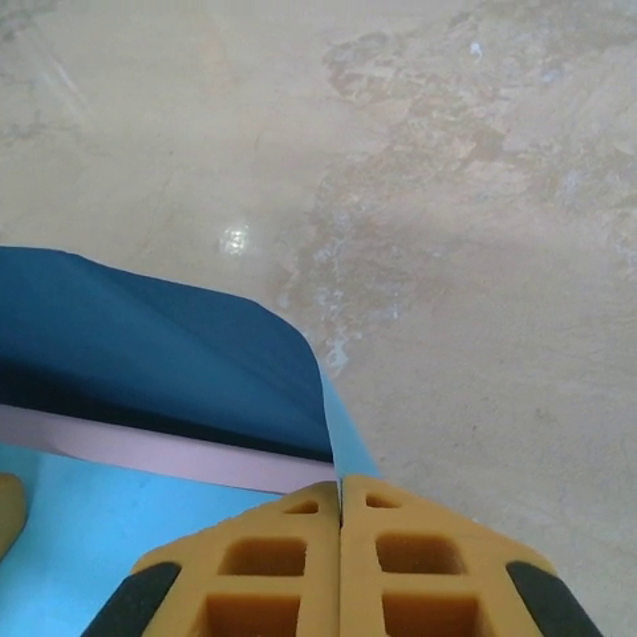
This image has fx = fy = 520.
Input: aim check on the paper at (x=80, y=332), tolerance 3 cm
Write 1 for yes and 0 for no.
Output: 0
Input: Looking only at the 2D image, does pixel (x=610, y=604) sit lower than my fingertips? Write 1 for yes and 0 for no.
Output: 1
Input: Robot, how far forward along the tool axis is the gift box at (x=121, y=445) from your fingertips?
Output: around 4.5 cm
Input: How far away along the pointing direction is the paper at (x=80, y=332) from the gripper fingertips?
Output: around 5.3 cm
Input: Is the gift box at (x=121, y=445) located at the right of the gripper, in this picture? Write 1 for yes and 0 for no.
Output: 0
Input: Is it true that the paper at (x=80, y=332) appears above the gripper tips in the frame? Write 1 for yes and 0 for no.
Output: 1
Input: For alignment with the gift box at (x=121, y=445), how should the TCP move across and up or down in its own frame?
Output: left: 6.3 cm and down: 2.6 cm
